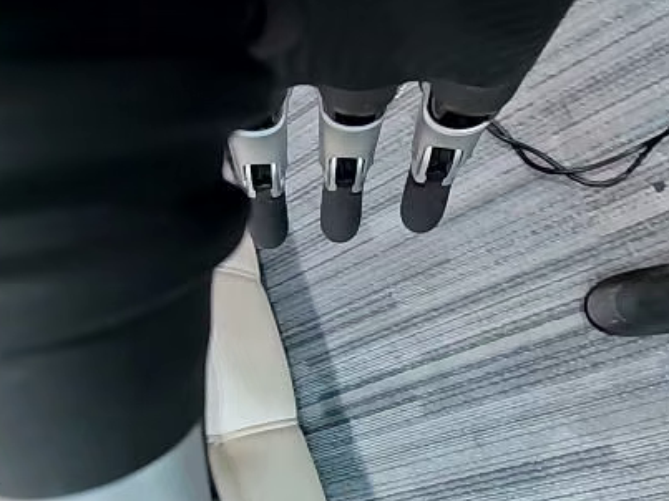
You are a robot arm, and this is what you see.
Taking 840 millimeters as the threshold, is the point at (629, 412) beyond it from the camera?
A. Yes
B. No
B.
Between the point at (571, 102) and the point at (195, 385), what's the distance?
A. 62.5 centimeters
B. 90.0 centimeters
A.
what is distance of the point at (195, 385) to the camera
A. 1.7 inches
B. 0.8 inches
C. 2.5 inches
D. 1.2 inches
C.
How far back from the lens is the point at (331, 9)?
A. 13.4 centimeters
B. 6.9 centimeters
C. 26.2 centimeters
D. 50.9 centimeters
B.
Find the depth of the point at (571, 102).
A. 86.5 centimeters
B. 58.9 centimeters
B.
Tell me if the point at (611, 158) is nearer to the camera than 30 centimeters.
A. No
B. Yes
A.
